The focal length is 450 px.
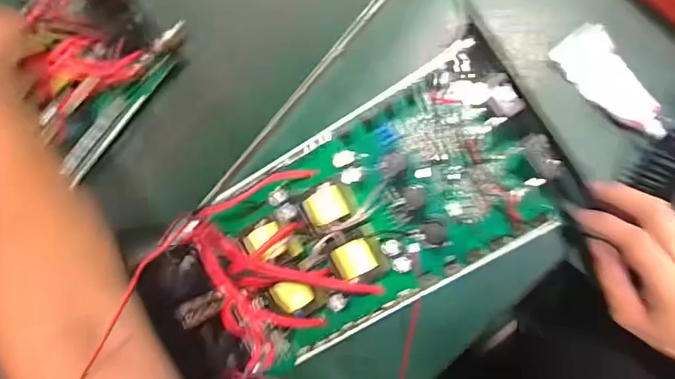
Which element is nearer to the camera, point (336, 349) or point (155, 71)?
point (336, 349)

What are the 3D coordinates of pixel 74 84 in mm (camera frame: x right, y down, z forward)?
(-272, -110, 497)

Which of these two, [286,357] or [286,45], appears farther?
[286,45]

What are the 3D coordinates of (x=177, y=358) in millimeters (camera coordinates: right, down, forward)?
(-140, 150, 414)

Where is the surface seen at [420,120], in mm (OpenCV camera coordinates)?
(78, -65, 411)

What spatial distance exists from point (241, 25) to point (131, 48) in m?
0.324

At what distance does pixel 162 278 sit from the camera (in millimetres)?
427

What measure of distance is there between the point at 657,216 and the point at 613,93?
120mm

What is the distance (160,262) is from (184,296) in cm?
4.0

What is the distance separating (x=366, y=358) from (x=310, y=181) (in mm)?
185

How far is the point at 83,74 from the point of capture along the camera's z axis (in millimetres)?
498

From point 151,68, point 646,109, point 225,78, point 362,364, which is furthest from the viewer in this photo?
point 225,78

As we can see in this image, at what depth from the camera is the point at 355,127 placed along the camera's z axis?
0.423 m

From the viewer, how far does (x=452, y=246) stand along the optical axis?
39.7 cm

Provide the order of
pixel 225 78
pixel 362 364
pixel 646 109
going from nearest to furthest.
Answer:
pixel 646 109, pixel 362 364, pixel 225 78

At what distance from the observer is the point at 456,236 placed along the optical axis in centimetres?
39.6

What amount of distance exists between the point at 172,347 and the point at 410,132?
0.288 meters

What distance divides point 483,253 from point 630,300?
0.391 feet

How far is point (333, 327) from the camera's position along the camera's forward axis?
0.439 metres

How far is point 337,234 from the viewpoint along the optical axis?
1.303 ft

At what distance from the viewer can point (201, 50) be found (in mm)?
750

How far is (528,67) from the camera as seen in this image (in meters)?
0.388

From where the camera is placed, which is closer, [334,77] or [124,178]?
[334,77]
